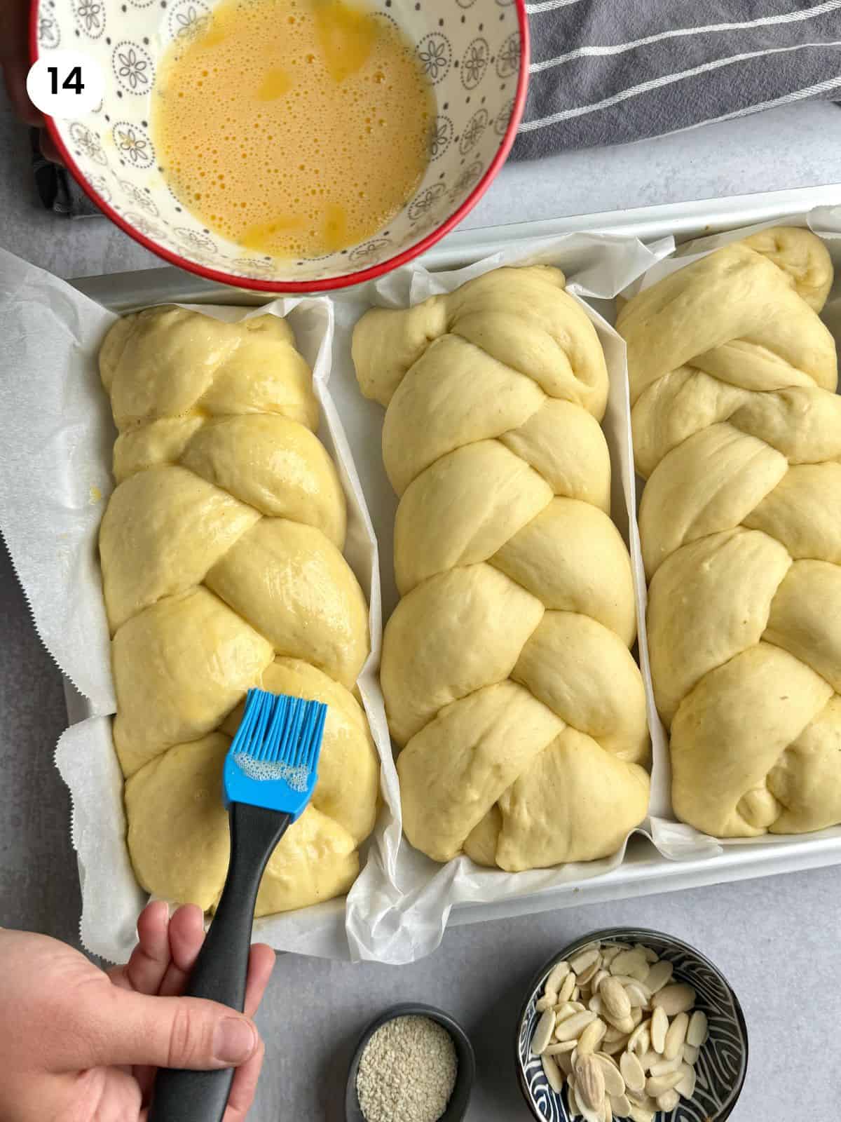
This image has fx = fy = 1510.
What depth does the camera see the brush bristles at (280, 729) at? Measure in inches. Roughly is fine.
Roughly 25 in from the viewpoint.
What depth would a depth sensor at the camera report for the braided bread dough loaf at (226, 599)? Measure in inches. Roughly is fine.
It's about 26 in away.
Between the spot at pixel (76, 75) and the spot at pixel (807, 259), which is nearer the lens?
The spot at pixel (76, 75) is nearer the lens.
Calculate the distance from the brush bristles at (280, 729) to the spot at pixel (569, 719). Measure in inches. Roughly is fine.
That's roughly 5 in.
What's the as-the-crow-flies distance from the braided bread dough loaf at (226, 599) to the spot at pixel (406, 103)? Measure in inches. Roughly is fine.
Estimated: 9 in.
